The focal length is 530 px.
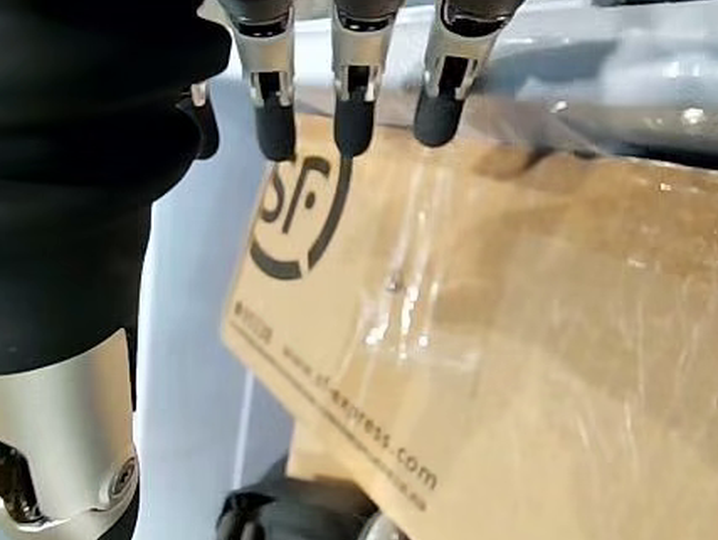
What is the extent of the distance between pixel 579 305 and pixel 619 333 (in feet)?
0.046

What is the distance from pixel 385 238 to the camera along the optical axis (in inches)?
8.92

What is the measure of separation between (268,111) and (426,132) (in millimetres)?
50

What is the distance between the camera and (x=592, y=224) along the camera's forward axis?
165 mm

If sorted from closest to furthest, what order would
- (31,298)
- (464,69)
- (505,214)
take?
(31,298) < (464,69) < (505,214)

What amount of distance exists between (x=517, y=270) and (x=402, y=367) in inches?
2.53

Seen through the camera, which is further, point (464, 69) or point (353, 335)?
point (353, 335)

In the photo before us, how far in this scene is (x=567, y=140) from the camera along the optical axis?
0.555 feet

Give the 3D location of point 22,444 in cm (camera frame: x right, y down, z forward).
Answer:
(-4.6, 2.4, 7.2)

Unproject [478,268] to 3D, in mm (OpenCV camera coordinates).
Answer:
(43, -1, 195)

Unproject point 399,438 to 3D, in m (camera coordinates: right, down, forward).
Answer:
(0.016, 0.068, 0.219)

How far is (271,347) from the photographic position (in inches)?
11.02

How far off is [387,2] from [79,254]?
0.095 meters

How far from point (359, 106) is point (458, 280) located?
77mm

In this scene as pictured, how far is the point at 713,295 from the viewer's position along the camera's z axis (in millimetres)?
141

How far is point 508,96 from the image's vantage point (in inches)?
6.58

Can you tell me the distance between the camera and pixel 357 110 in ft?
0.536

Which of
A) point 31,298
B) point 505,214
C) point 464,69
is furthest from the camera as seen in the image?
point 505,214

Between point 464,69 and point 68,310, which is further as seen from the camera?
point 464,69

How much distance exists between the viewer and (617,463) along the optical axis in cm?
15.8

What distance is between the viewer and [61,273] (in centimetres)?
6.0

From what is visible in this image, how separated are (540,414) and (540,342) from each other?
0.023 metres

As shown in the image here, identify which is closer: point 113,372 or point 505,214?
point 113,372
